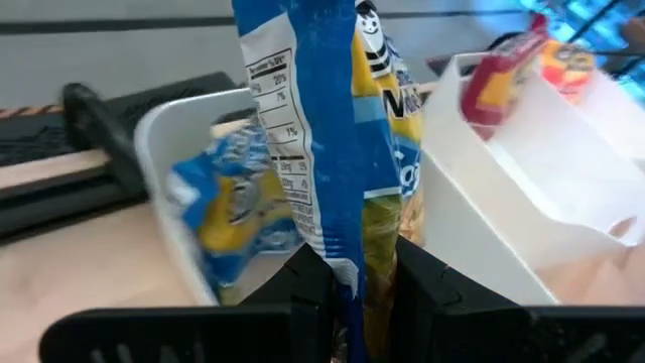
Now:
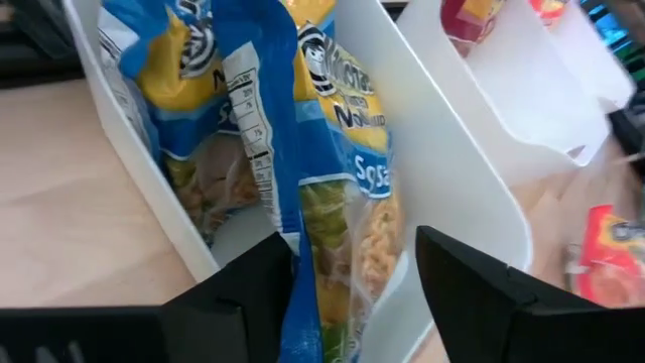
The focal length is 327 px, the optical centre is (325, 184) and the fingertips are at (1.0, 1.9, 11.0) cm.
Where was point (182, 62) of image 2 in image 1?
[231, 211]
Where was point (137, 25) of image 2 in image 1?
[199, 184]
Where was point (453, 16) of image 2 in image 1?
[472, 107]
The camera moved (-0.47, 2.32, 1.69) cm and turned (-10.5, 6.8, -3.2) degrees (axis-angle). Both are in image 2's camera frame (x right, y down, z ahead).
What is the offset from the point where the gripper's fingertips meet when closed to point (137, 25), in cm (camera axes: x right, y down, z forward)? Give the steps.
In image 1: (199, 184)
Lens distortion: small
Without the rotation = (199, 184) rotated by (10.5, -6.8, 3.2) degrees = (151, 113)
Shift in y = 113 - 25 = 88 px
Pixels from centre = 113 - 184 = -71 px
Depth = (focal length * move down - pixels from centre * move ahead) / shift = (327 * 2.32 - (-71) * 1.69) / 88 = (758.64 - (-119.99)) / 88 = 878.63 / 88 = 10.0 cm
Right of the camera = (x - centre x) * depth / focal length = (137 - 325) * 10.0 / 327 = -5.7 cm
Down from the camera = (y - centre y) * depth / focal length = (25 - 184) * 10.0 / 327 = -4.9 cm
Offset = (right, down, depth) - fingertips = (-5.7, -4.9, 10.0) - (1.0, 1.9, 11.0) = (-6.7, -6.8, -1.0) cm
Between the fingers? no
